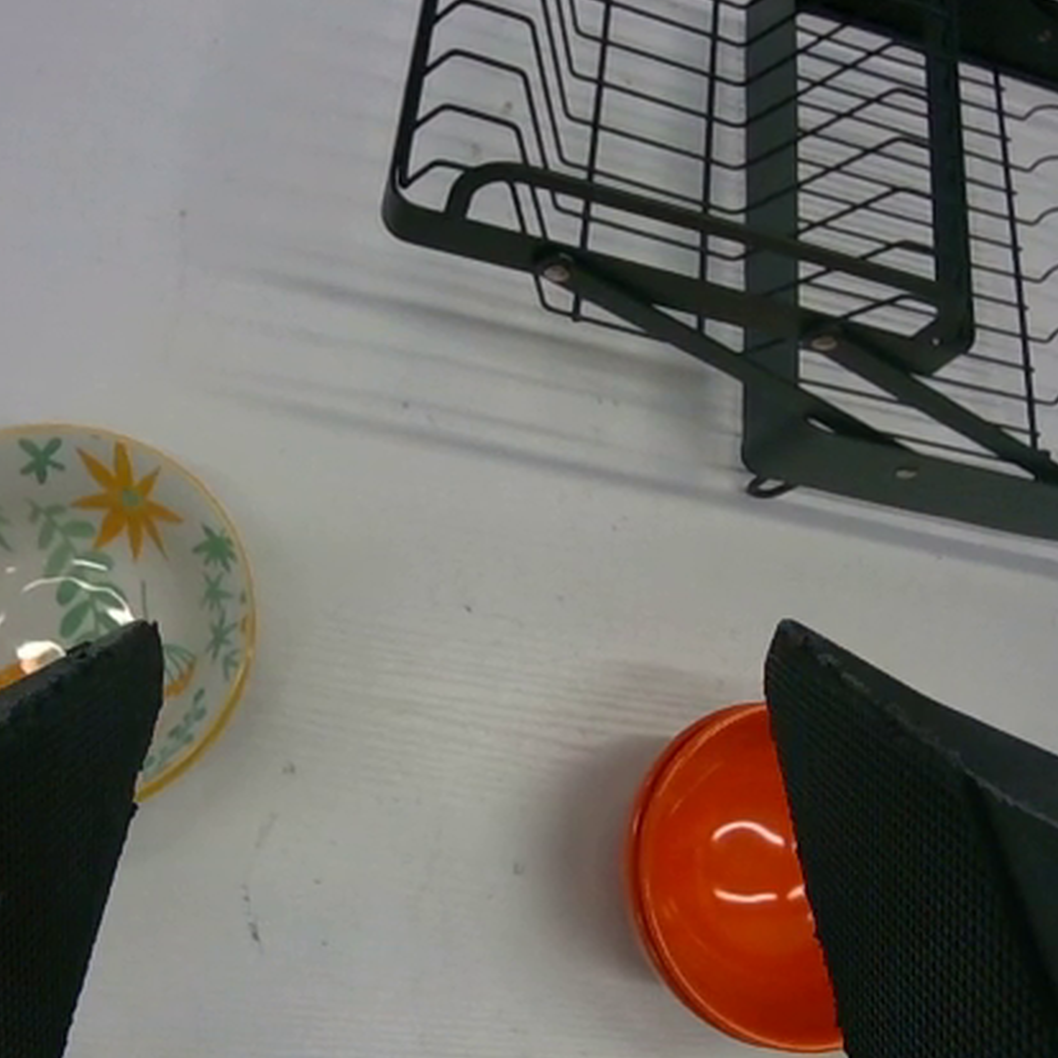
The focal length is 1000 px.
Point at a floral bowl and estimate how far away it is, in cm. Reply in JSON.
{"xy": [26, 540], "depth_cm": 33.4}
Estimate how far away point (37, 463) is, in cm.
31.7
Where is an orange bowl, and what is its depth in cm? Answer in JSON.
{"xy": [714, 875], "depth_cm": 35.5}
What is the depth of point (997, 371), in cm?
49.1
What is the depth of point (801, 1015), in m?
0.330
